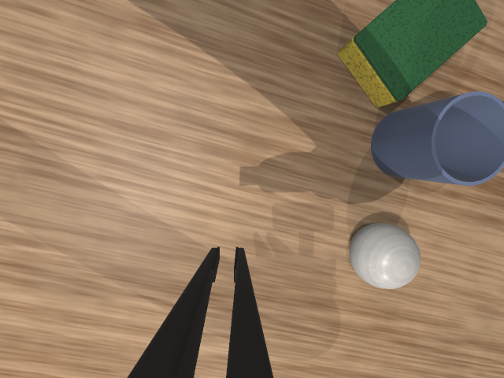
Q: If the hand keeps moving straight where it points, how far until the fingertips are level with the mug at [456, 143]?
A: approx. 5.2 in
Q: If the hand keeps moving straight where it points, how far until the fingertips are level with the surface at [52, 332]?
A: approx. 3.9 in
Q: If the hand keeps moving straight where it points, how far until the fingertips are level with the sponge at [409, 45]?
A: approx. 5.1 in
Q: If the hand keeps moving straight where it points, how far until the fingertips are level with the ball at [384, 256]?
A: approx. 3.4 in
